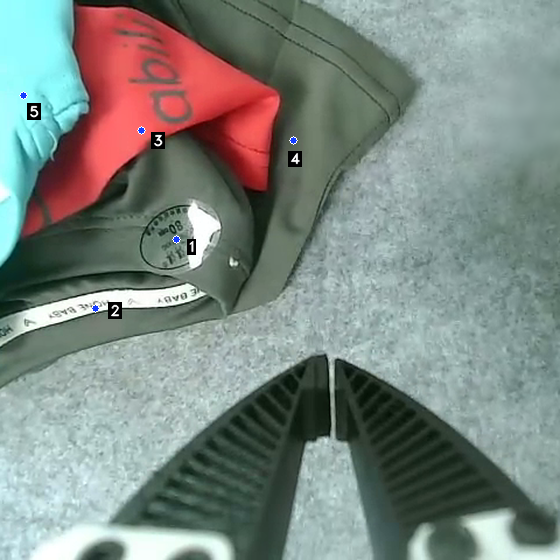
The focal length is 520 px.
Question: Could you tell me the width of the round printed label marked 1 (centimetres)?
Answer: 2.3 centimetres

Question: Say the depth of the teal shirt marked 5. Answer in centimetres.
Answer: 15.5 centimetres

